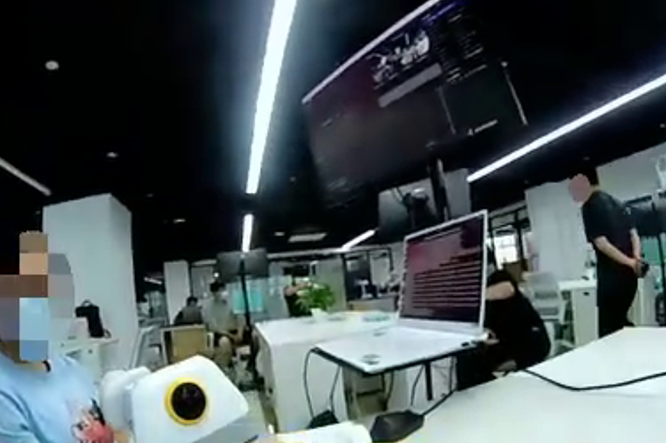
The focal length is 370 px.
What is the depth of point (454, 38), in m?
0.626
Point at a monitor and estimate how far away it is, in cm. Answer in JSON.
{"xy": [443, 259], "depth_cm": 81.1}
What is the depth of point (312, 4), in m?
2.017
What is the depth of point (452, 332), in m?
0.746
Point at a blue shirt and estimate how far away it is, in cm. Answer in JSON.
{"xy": [43, 415], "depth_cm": 43.9}
